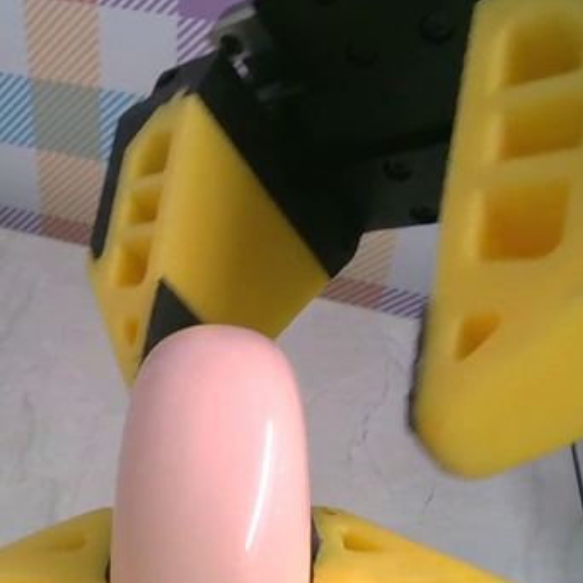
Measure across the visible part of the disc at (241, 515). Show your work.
Actual size ≈ 1.9 cm
Endpoints: (113, 515), (311, 515)
Size in the image = 311 - 113 = 198 px
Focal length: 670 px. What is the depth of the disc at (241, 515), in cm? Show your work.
Distance from the camera = focal length * actual size / size in the image = 670 * 1.9 / 198 = 6.4 cm
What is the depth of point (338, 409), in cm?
58.8
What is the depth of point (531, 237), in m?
0.08
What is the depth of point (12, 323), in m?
0.66
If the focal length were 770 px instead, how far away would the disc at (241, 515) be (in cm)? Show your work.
Distance from the camera = focal length * actual size / size in the image = 770 * 1.9 / 198 = 7.4 cm
